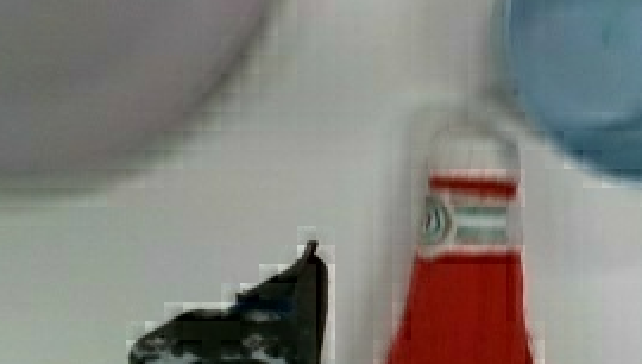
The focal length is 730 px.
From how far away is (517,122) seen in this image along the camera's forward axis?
0.273m

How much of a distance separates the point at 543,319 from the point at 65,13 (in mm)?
211

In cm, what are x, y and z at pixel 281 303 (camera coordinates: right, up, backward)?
(-0.7, -2.1, -12.9)

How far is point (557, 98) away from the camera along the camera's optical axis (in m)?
0.268

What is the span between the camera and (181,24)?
0.276 m

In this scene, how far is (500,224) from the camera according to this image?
25.2cm

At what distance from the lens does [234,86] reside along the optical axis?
10.86 inches

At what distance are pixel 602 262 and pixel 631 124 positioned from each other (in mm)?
52

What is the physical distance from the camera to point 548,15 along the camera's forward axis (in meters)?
0.267

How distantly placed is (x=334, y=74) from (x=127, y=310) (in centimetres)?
11.6

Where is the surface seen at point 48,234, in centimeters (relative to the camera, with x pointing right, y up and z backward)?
(-10.1, -1.9, -27.9)

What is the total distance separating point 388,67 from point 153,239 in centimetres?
10.8

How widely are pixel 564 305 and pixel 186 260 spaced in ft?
0.464

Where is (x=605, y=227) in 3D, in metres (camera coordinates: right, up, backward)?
(0.106, -0.017, -0.270)

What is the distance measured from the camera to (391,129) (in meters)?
0.273

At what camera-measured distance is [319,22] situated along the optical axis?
10.81 inches

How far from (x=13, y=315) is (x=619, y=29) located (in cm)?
24.8

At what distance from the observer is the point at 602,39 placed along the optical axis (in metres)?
0.268
